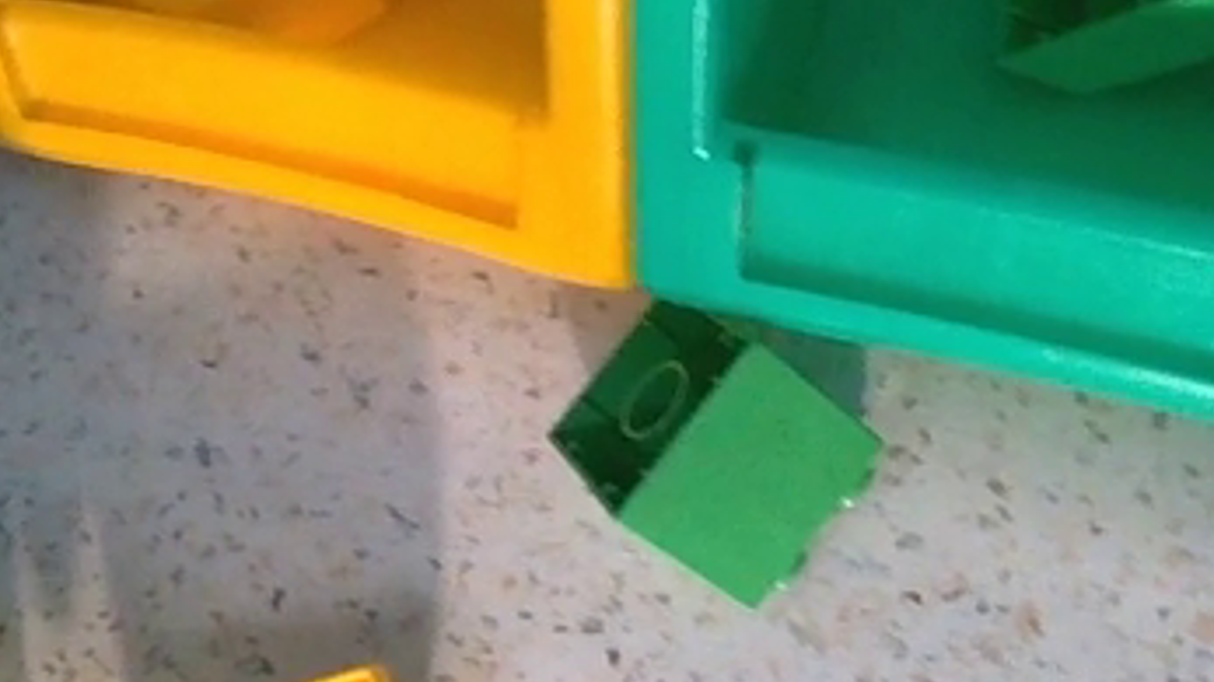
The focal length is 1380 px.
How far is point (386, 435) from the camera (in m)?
0.233
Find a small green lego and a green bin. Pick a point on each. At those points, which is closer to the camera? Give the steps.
Small green lego: at (715, 452), depth ≈ 18.7 cm
Green bin: at (1128, 264), depth ≈ 16.2 cm
Comparison: 16.2 < 18.7
Answer: green bin
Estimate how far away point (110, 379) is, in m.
0.251
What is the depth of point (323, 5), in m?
0.227
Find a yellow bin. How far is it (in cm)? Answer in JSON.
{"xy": [292, 85], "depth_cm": 19.8}
